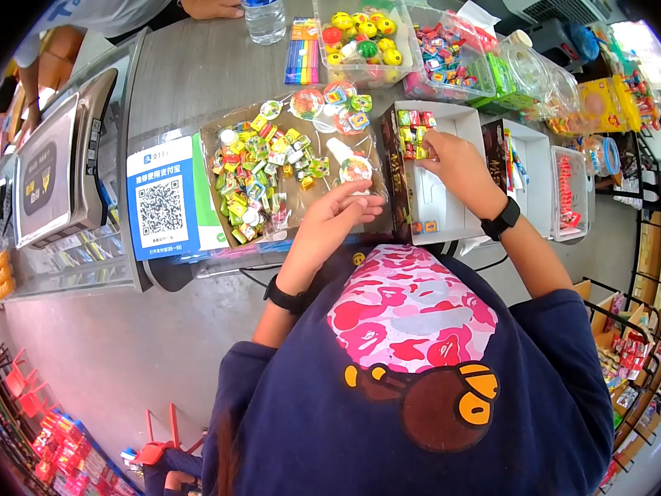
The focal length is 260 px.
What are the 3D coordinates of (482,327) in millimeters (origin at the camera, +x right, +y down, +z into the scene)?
(128, 65, 178)

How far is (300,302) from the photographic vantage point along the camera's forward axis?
1.009 ft

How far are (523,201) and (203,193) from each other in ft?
2.077

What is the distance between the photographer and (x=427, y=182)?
0.405m

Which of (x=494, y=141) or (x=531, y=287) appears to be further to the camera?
(x=494, y=141)

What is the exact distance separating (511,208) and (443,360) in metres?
0.229

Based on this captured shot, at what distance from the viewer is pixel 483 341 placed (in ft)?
0.547

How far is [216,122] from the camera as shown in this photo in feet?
1.041

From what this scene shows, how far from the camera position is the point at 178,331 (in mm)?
1235

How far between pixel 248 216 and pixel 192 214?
0.367 ft

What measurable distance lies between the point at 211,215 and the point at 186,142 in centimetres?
13.8

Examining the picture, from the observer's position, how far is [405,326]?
0.661 ft

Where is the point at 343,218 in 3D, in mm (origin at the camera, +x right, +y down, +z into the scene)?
(15, -34, 294)

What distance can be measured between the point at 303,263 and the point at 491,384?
0.735 ft

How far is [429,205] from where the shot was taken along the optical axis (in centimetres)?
41.3

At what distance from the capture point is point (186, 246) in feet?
1.272

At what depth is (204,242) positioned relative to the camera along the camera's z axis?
1.277ft

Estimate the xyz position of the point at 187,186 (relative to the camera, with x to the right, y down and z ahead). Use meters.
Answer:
(-0.238, -0.106, 0.369)

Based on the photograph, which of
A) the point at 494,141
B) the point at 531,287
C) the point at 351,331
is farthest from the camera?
the point at 494,141

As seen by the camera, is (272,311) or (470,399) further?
(272,311)

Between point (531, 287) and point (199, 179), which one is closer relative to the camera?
point (531, 287)

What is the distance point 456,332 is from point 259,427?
0.182 metres

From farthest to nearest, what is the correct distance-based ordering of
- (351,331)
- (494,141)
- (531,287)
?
(494,141)
(531,287)
(351,331)
